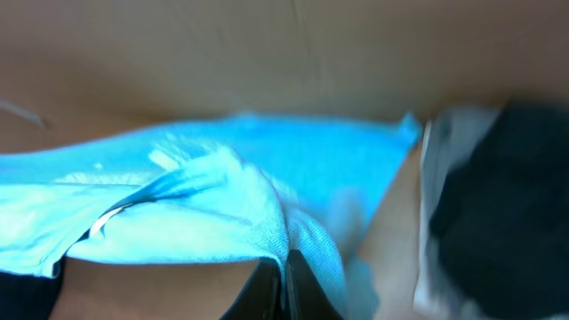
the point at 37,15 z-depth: 38.0 centimeters
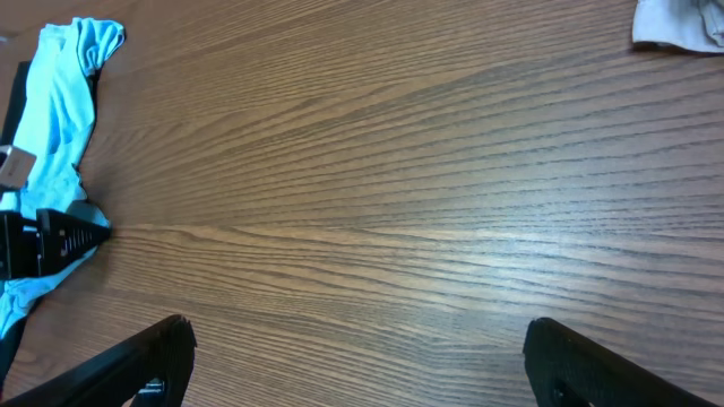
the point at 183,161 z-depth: 40.1 centimeters
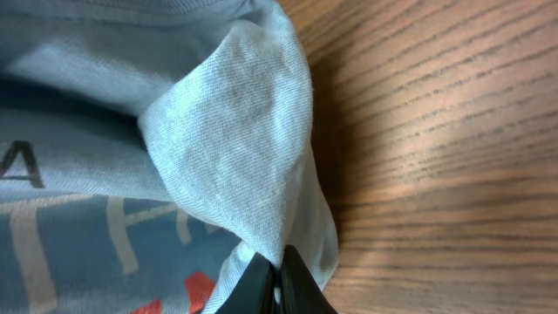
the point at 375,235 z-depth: 16.2 centimeters
